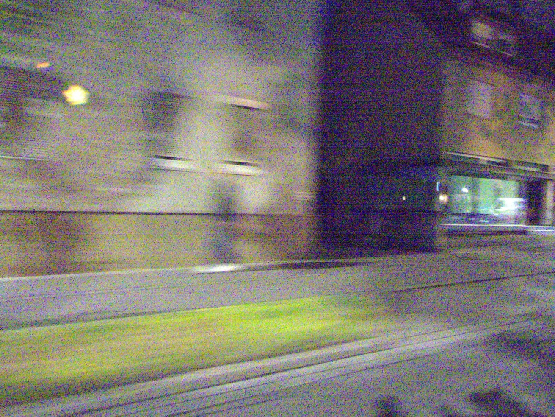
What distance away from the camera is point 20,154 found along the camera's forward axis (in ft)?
23.0

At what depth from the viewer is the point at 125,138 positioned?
25.6 feet

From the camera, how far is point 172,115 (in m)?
8.24

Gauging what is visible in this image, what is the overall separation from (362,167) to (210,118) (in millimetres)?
12579

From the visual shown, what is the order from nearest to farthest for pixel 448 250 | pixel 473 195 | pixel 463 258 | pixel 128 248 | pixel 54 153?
pixel 54 153 → pixel 128 248 → pixel 463 258 → pixel 448 250 → pixel 473 195

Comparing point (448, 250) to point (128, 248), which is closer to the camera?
point (128, 248)

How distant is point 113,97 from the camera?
7.70 m

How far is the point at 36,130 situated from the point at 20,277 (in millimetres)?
2336

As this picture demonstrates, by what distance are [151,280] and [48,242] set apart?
6.37 feet

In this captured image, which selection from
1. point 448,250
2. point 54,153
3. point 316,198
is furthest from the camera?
point 316,198

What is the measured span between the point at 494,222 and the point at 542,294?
39.2 ft

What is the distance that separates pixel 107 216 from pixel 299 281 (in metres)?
3.63

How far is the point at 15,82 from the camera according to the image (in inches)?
276

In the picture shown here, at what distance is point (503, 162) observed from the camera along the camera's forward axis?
752 inches

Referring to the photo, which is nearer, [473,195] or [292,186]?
[292,186]

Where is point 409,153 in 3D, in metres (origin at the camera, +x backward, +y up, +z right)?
(-18.36, 2.33, 5.86)

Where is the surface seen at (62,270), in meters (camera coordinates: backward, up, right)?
(-7.28, -1.02, -3.69)

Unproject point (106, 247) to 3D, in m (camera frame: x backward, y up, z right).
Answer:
(-7.63, -0.68, -3.08)

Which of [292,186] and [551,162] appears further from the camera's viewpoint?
[551,162]

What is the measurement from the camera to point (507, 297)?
259 inches

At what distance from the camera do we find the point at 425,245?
12642 mm

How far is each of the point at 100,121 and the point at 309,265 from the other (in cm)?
472

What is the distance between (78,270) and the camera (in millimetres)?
7376
